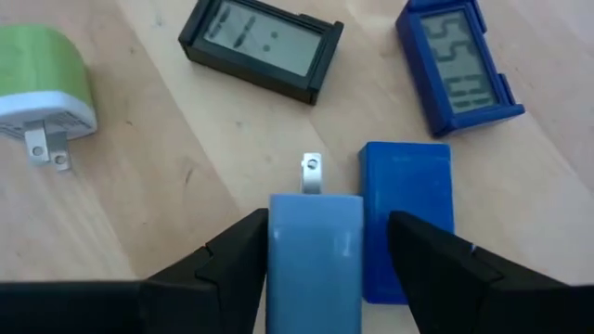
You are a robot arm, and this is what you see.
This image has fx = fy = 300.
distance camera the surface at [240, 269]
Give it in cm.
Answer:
Looks like 7.1 cm.
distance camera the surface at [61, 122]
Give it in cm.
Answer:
Looks like 10.7 cm.
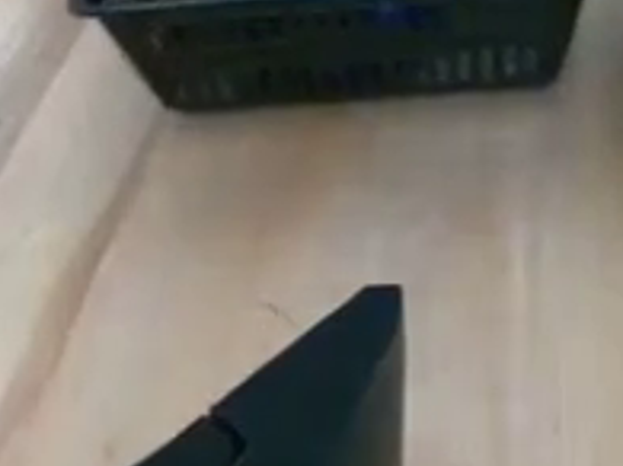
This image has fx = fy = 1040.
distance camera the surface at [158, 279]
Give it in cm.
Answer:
Looks like 28.9 cm.
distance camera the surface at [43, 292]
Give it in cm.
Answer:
Looks like 29.3 cm.
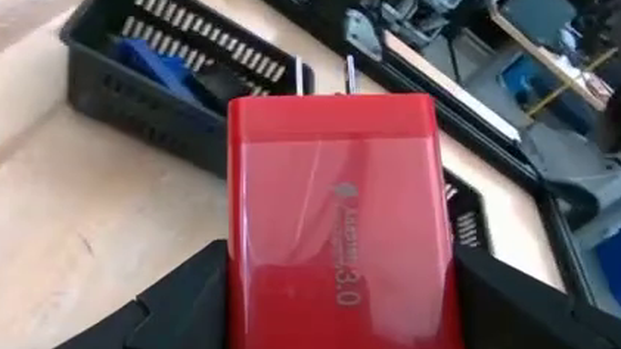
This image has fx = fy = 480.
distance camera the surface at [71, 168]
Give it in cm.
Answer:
Looks like 24.2 cm.
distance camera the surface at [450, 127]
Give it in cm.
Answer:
Looks like 58.4 cm.
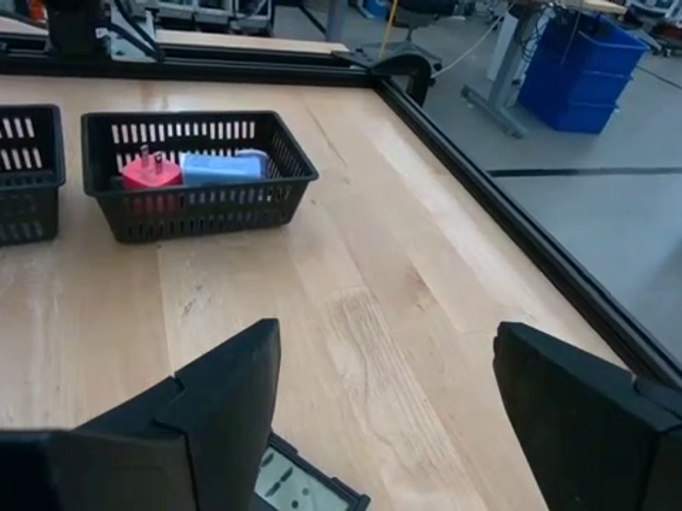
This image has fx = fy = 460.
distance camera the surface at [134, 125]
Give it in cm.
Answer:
Looks like 35.7 cm.
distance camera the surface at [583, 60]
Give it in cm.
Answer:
Looks like 258.3 cm.
